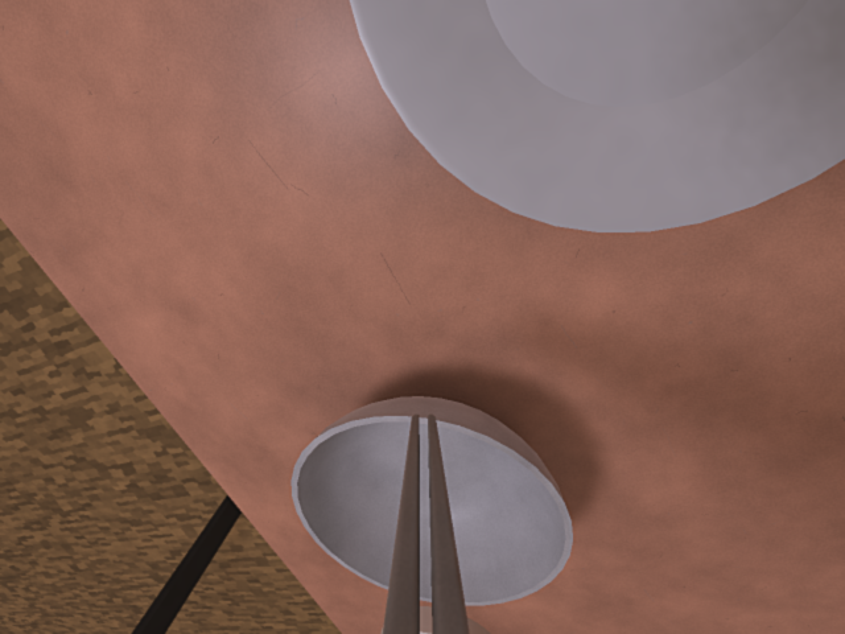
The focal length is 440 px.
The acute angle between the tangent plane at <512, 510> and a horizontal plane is 45°.
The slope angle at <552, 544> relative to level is 73°.
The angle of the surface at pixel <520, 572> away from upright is 17°.
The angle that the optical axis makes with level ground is 58°.
